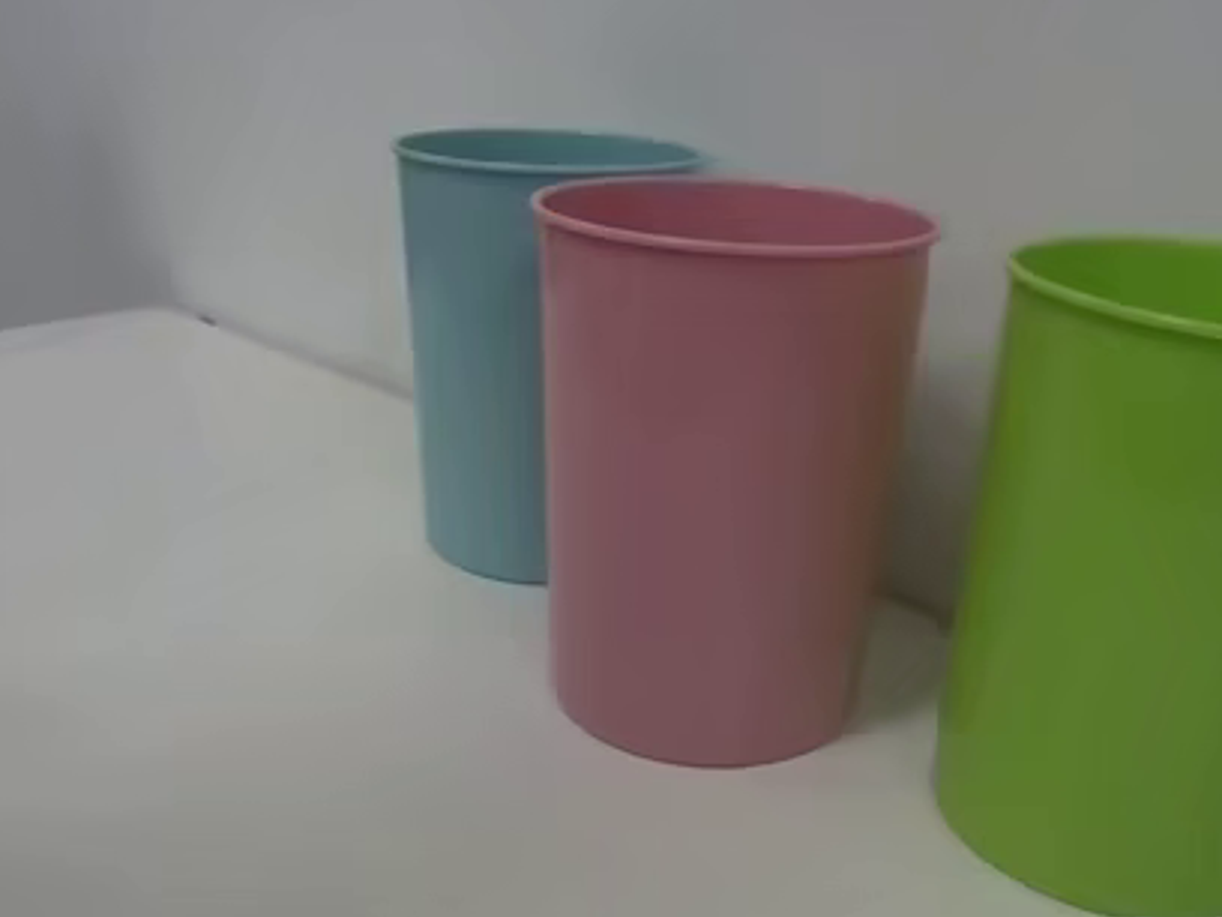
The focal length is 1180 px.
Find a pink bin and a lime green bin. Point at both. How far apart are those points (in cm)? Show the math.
Pink bin: pixel (726, 421), depth ≈ 43.5 cm
Lime green bin: pixel (1190, 531), depth ≈ 36.9 cm
Gap across the image ≈ 15.1 cm
Depth gap = 43.5 − 36.9 = 6.6 cm
Distance = √(gap across the image² + depth gap²) = √(15.1² + 6.6²) = 16.5 cm
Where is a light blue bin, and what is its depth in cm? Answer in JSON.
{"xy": [471, 265], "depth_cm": 57.7}
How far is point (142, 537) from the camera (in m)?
0.68
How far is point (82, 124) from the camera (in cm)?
113.2
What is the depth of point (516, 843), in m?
0.46
